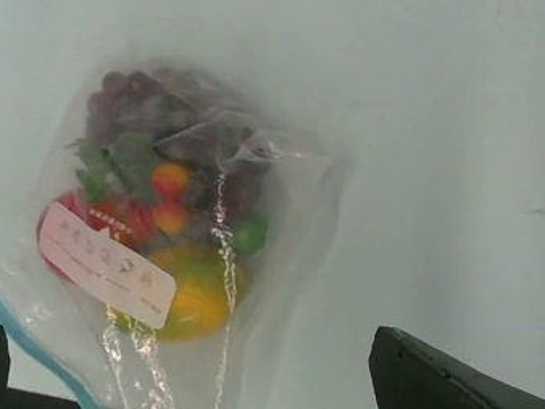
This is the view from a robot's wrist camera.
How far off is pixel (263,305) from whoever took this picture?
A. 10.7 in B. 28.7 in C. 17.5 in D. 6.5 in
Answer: C
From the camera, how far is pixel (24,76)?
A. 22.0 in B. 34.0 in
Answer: A
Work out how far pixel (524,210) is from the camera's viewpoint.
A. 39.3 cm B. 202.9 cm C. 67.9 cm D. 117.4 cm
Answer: A
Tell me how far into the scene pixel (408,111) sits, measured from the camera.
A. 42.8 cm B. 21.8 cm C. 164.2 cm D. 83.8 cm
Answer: A
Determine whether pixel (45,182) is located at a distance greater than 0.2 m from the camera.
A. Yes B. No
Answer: A
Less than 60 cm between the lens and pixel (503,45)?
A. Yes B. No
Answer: A
